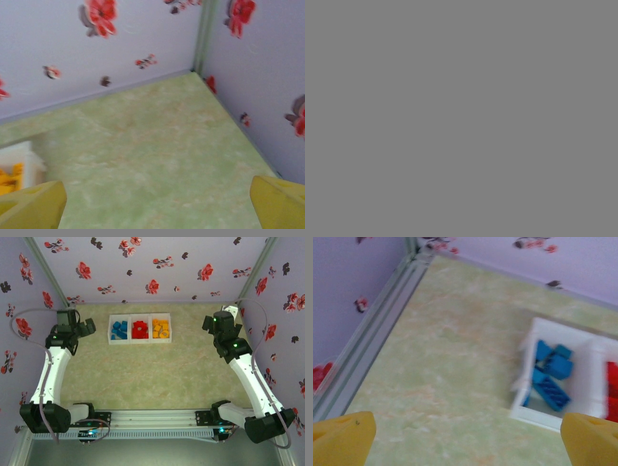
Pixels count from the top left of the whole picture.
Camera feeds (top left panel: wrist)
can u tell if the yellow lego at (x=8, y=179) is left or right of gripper left
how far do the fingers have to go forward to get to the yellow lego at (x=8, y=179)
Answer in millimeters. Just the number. 223
